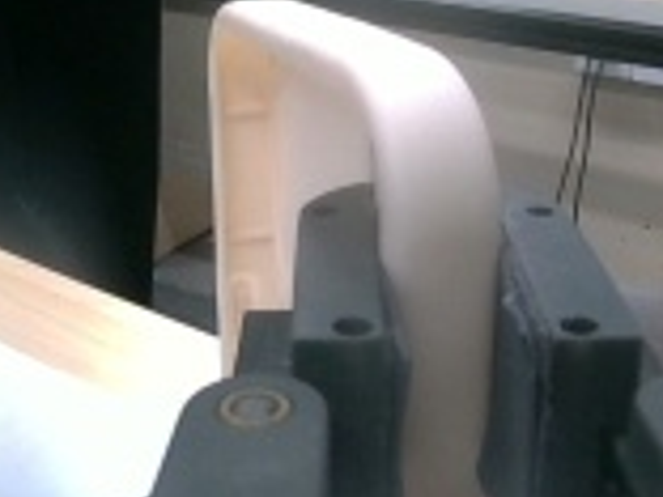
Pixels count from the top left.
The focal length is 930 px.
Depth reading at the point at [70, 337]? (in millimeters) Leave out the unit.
575
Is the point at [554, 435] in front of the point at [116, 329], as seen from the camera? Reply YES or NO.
YES
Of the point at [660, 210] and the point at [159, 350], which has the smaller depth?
point at [159, 350]
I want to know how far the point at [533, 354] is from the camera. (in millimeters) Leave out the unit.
80
